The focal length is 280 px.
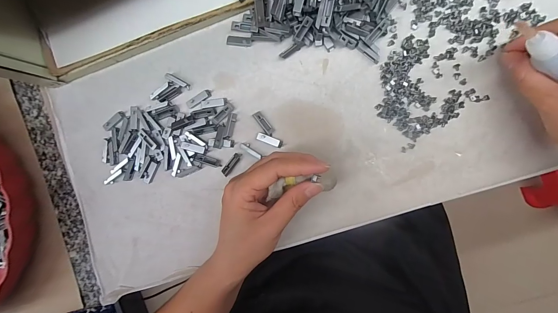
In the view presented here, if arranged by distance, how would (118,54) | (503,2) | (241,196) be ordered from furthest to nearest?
(118,54)
(503,2)
(241,196)

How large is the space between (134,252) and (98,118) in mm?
144

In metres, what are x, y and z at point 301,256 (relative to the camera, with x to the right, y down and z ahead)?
(0.030, 0.129, 0.362)

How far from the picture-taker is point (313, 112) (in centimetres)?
26.6

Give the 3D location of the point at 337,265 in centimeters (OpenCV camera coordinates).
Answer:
(7.3, 13.6, 35.0)

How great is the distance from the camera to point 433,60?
0.250 meters

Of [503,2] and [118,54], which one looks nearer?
[503,2]

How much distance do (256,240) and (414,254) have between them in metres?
0.227

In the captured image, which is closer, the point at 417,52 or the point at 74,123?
the point at 417,52

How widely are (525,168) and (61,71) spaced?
0.442 m

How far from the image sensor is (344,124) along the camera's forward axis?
0.865 ft

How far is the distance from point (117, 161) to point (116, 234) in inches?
3.11

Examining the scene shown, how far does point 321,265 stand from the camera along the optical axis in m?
0.352

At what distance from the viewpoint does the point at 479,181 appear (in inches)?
9.88

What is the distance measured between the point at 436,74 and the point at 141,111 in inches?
11.12

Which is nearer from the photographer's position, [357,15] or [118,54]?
[357,15]

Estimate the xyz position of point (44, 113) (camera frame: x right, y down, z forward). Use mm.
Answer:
(-248, -45, 298)

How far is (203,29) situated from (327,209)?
209mm

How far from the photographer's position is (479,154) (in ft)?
0.813

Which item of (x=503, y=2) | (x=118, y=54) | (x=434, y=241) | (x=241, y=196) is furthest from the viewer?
(x=434, y=241)

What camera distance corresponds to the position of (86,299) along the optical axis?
0.300m

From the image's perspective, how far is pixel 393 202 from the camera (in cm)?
26.0

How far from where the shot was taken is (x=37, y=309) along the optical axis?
1.006ft
